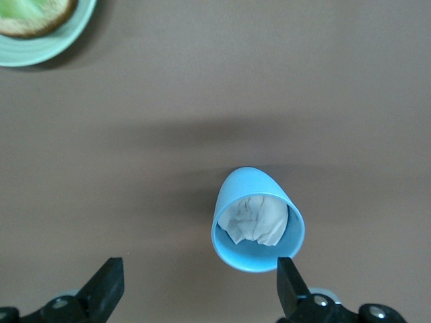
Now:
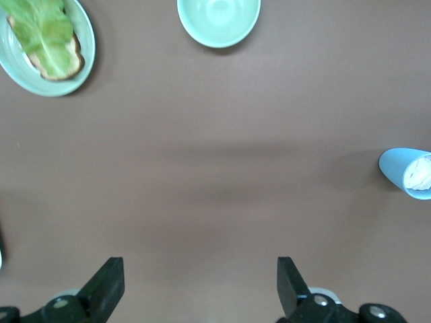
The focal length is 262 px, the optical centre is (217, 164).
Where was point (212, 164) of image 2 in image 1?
[317, 179]
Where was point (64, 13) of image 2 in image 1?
out of view
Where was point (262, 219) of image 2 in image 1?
[389, 258]
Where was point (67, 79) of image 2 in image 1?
[46, 32]
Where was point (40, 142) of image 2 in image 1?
[3, 159]
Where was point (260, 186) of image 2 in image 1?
[392, 209]
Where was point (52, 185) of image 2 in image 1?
[32, 230]
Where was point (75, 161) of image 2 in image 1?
[72, 187]
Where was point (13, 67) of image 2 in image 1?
out of view
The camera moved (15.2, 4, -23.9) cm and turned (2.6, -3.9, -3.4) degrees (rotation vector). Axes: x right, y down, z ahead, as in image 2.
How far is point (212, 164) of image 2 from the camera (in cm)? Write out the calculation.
In image 1: (317, 179)
Lens distortion: small
Corrected for the turn = (317, 179) rotated by (-2.6, 3.9, 3.4) degrees = (337, 198)
Disparity in x = 337 - 212 = 125 px
Pixels from centre = 337 - 217 = 120 px
Depth = (focal length × move right - pixels from centre × move ahead) / disparity = (262 × 15.2 - 120 × (-23.9)) / 125 = (3982.4 - (-2868)) / 125 = 6850.4 / 125 = 54.8 cm
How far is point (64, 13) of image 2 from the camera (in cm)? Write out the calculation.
In image 1: out of view, so can't triangulate
Depth ≈ 47.6 cm
